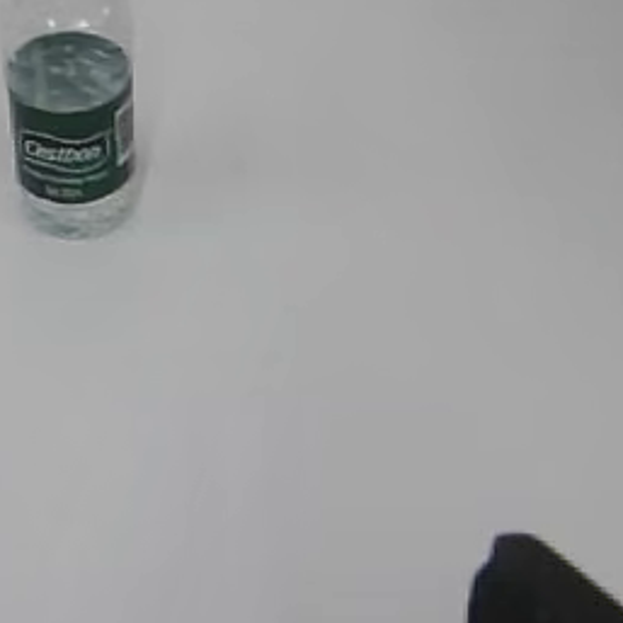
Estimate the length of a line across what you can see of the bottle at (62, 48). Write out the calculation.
True size ≈ 5.6 cm
Opposite edges: (4, 51), (132, 45)
Size in the image = √((132 - 4)² + (51 - 45)²) = 128 px
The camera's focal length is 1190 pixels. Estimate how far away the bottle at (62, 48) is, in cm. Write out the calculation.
Distance = focal length × true size / size in the image = 1190 × 5.6 / 128 = 52.1 cm
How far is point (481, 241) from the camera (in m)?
0.572
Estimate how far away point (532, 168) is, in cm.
60.8
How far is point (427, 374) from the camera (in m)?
0.516
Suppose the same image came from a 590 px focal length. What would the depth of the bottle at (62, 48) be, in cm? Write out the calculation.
Distance = focal length × true size / size in the image = 590 × 5.6 / 128 = 25.8 cm
